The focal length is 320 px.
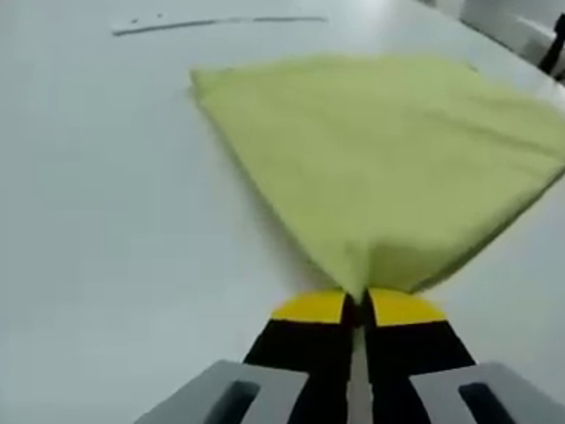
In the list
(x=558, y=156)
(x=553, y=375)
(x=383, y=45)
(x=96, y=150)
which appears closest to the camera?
(x=553, y=375)

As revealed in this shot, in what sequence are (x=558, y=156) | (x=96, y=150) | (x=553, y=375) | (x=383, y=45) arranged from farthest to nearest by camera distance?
(x=383, y=45) → (x=558, y=156) → (x=96, y=150) → (x=553, y=375)

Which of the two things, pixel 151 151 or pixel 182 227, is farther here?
pixel 151 151

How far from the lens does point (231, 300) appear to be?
0.423 feet

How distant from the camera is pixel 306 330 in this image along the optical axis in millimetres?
89

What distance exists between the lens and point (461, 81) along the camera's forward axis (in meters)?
0.28

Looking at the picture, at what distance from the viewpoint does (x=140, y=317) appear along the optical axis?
0.12 meters

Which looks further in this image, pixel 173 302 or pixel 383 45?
pixel 383 45

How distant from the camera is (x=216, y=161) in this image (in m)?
0.18

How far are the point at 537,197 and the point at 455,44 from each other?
0.38 meters

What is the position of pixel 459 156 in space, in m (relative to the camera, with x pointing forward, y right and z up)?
(0.192, 0.122, 0.036)

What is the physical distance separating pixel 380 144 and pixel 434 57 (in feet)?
0.81

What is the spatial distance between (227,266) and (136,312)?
0.05 m

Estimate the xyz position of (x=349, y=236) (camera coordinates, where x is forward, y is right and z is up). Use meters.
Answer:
(0.139, 0.029, -0.011)

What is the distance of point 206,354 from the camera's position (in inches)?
4.45

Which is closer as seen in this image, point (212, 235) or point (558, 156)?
point (212, 235)

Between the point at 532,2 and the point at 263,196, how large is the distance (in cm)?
490.3

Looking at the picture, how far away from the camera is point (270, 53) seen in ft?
0.94

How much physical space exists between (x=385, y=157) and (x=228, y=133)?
3.84 inches

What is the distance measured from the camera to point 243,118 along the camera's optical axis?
200mm

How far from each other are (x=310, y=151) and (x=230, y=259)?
79 mm

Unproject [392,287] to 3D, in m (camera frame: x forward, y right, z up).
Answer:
(0.127, 0.045, -0.033)

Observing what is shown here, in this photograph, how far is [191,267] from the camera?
137 mm
